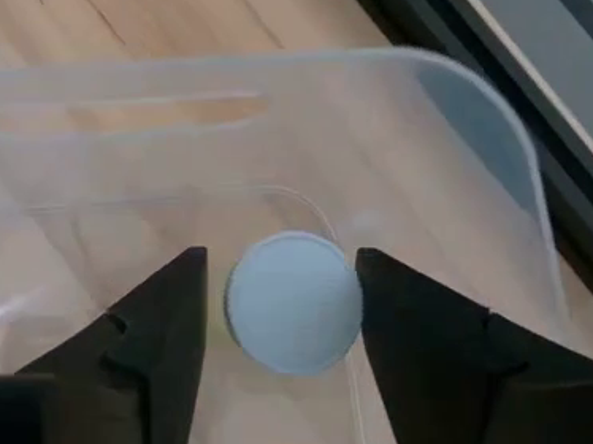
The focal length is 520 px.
Would you say the white cap is wider than 5 cm? Answer yes or no. no
